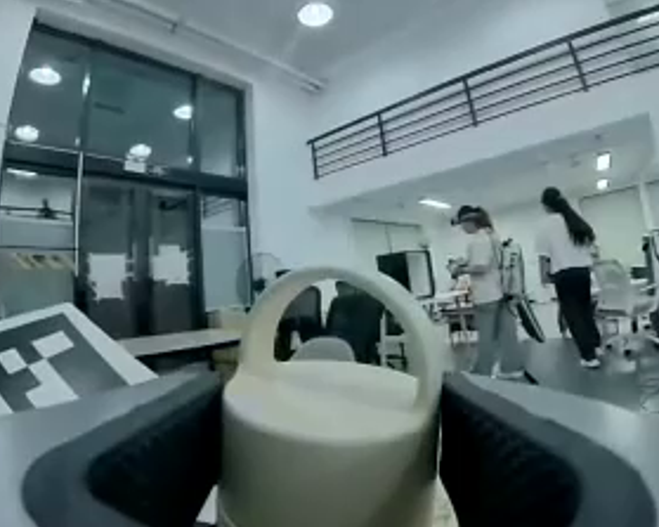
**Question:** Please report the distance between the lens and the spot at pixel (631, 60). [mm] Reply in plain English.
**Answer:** The distance from the camera to the spot at pixel (631, 60) is 3073 millimetres.

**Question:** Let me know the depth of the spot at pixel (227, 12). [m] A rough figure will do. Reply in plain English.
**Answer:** The spot at pixel (227, 12) has a depth from the camera of 4.63 metres.

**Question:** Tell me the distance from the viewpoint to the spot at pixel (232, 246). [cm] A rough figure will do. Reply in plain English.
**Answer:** Measured from the camera, the spot at pixel (232, 246) is 556 centimetres away.

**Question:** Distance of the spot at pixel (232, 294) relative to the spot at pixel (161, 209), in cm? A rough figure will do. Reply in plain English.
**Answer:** The real-world distance between the spot at pixel (161, 209) and the spot at pixel (232, 294) is approximately 168 centimetres.

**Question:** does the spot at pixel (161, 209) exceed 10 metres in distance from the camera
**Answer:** nope

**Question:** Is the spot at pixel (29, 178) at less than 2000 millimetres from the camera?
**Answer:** nope

